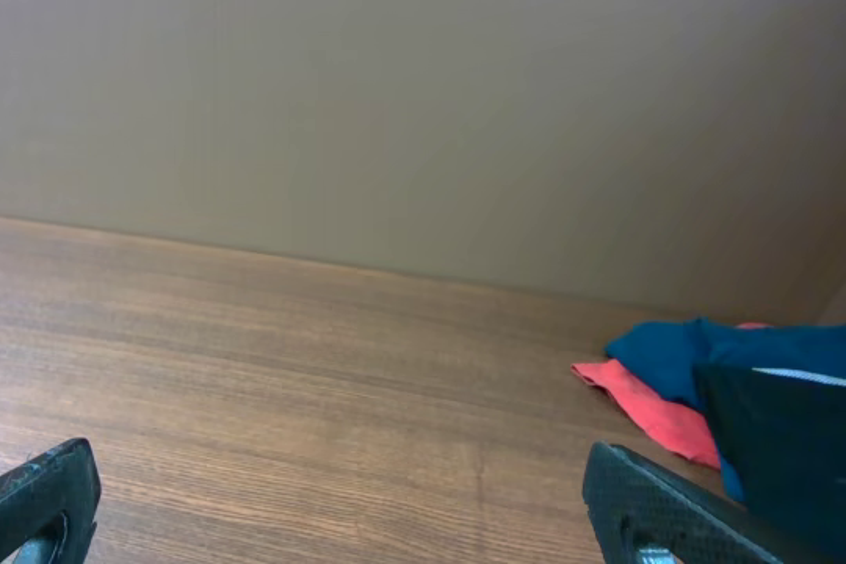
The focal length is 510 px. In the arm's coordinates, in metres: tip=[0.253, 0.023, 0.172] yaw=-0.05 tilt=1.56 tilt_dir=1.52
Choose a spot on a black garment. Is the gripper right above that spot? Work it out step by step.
Black garment: at (784, 420)
Going straight down, the gripper lands: below the picture
Offset right in the picture ≈ 0.311 m
Offset up in the picture ≈ 0.205 m
Picture right, in the arm's axes = (cos(yaw), sin(yaw)) = (cos(-0.05), sin(-0.05)) = (0.999, -0.050)
Picture up, in the arm's axes = (-sin(yaw), cos(yaw)) = (0.050, 0.999)
Move = offset right × picture right + offset up × picture up = 0.311 × (0.999, -0.050) + 0.205 × (0.050, 0.999) = (0.321, 0.189) m
New position = tip + move = (0.253, 0.023) + (0.321, 0.189) = (0.574, 0.212) m
Length of the move = √(0.321² + 0.189²) = 0.373 m
Lined up (within 0.02 m)? 0.373 ≥ 0.02, so no
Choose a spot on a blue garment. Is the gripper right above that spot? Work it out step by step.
Blue garment: at (661, 347)
Going straight down, the gripper lands: below the picture
Offset right in the picture ≈ 0.287 m
Offset up in the picture ≈ 0.311 m
Picture right, in the arm's axes = (cos(yaw), sin(yaw)) = (cos(-0.05), sin(-0.05)) = (0.999, -0.050)
Picture up, in the arm's axes = (-sin(yaw), cos(yaw)) = (0.050, 0.999)
Move = offset right × picture right + offset up × picture up = 0.287 × (0.999, -0.050) + 0.311 × (0.050, 0.999) = (0.302, 0.296) m
New position = tip + move = (0.253, 0.023) + (0.302, 0.296) = (0.555, 0.319) m
Length of the move = √(0.302² + 0.296²) = 0.423 m
Lined up (within 0.02 m)? 0.423 ≥ 0.02, so no
